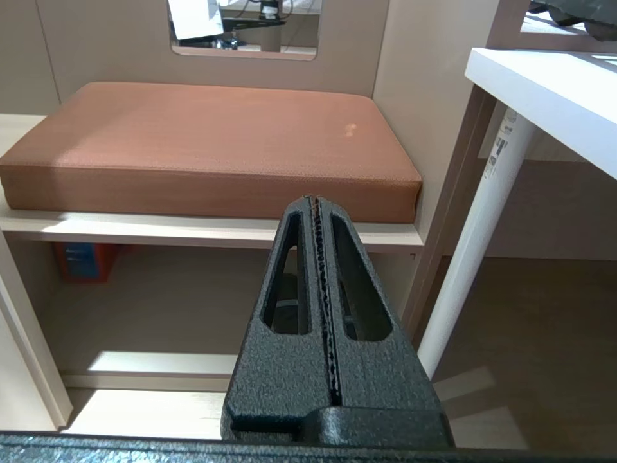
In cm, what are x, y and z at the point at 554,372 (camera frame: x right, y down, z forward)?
(59.6, 34.3, 105.4)

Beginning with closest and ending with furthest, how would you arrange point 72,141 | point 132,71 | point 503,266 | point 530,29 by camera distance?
1. point 530,29
2. point 72,141
3. point 132,71
4. point 503,266

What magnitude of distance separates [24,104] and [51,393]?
721 millimetres

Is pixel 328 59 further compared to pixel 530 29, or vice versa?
pixel 328 59

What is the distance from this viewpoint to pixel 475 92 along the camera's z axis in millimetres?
553

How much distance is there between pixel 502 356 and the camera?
1.067 m

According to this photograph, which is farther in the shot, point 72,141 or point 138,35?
point 138,35

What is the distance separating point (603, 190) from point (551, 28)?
0.944 metres

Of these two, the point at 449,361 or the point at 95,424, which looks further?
the point at 449,361

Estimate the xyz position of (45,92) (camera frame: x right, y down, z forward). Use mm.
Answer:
(-655, -347, 967)

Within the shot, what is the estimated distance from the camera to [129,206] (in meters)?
0.665

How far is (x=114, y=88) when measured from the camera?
91.4cm

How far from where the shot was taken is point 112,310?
95.6 cm

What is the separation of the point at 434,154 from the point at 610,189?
3.104 ft

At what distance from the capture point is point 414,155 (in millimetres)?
747

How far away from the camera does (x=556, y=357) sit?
1.087 m

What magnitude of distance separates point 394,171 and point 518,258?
88.6cm

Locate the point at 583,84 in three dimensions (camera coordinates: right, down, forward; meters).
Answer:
(0.258, -0.139, 0.411)

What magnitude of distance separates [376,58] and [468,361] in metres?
0.765

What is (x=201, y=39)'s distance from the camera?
94.6 cm

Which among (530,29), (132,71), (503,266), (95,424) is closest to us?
(530,29)

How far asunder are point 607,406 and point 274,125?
988 millimetres

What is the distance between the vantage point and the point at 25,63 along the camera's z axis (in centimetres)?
92.5
